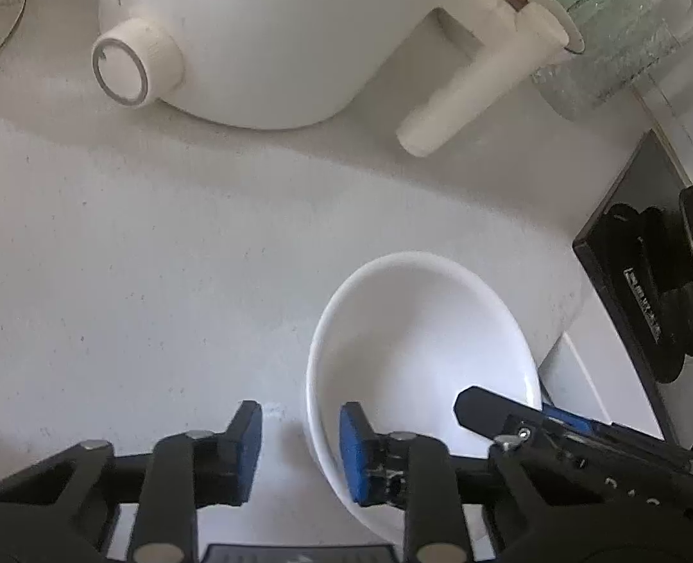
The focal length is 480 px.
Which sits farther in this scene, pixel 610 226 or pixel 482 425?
pixel 610 226

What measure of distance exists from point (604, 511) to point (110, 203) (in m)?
0.206

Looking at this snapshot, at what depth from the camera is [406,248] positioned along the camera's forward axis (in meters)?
0.266

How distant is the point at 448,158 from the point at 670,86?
628mm

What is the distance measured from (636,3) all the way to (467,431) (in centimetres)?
42.2

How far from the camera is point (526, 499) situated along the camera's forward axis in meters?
0.075

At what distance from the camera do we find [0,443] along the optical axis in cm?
13.7

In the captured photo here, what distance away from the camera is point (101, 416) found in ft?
0.528

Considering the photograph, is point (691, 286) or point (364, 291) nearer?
point (364, 291)

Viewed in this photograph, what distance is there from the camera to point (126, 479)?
87mm

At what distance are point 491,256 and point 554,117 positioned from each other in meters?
0.231

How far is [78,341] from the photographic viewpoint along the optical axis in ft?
0.545

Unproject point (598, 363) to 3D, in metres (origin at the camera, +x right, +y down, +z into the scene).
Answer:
(0.194, 0.060, 0.332)

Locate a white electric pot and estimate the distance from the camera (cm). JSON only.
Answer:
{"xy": [251, 27], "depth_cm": 17.3}

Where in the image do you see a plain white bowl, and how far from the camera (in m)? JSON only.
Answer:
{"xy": [430, 336], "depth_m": 0.212}

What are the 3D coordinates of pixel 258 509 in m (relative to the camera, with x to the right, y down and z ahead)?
(-0.034, 0.091, 0.178)

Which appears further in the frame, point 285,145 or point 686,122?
point 686,122

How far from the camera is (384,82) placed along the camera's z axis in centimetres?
31.3

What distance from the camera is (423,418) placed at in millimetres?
212
